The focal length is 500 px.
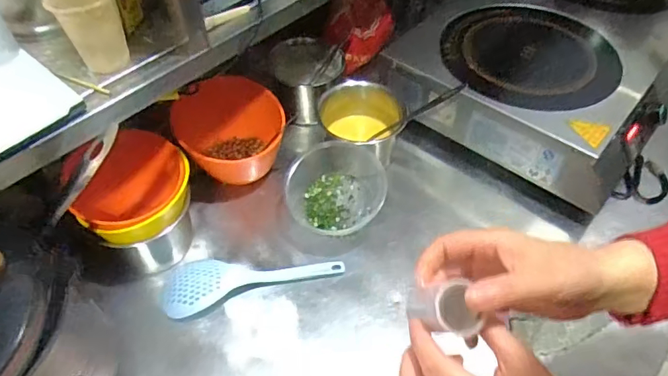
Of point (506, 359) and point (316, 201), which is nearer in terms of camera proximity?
point (506, 359)

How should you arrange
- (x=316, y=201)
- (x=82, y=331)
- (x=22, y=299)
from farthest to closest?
1. (x=316, y=201)
2. (x=82, y=331)
3. (x=22, y=299)

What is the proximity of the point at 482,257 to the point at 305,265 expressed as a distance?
1.142 ft

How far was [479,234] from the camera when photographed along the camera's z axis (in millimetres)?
376

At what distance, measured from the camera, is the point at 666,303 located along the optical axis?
0.384 m

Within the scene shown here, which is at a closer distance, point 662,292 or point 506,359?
point 506,359

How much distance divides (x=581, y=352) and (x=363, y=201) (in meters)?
0.346

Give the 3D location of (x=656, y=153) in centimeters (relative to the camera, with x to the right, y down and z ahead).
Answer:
(54.3, -5.7, 83.9)

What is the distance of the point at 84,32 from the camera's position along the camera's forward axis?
1.525 feet

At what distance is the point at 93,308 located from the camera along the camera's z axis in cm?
52.5

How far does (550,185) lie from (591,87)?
0.547 feet

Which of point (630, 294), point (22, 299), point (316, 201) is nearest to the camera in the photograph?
point (630, 294)

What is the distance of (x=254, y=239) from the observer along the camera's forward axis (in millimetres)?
727

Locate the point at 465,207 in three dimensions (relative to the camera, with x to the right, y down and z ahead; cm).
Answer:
(21.5, 3.2, 81.6)

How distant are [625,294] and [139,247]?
559 mm

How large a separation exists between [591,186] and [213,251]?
53.9 cm

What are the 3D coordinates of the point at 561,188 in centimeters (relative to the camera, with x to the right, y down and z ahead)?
(33.4, 0.0, 73.0)

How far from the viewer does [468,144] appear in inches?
31.55

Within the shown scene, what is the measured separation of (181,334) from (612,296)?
48.3 centimetres

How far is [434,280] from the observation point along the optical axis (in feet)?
1.283

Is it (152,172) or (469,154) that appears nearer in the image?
(152,172)

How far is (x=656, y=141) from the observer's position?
2.831ft

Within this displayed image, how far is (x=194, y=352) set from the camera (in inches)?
23.97
